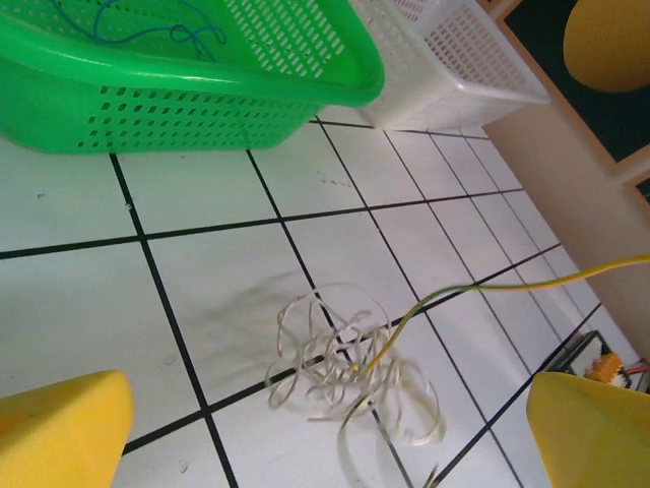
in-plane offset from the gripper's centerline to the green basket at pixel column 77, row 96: left 0.109 m, then up 0.054 m
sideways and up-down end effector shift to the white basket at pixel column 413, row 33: right 0.076 m, then up 0.084 m
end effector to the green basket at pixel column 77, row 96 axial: 0.114 m
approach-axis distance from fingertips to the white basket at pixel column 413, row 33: 0.328 m
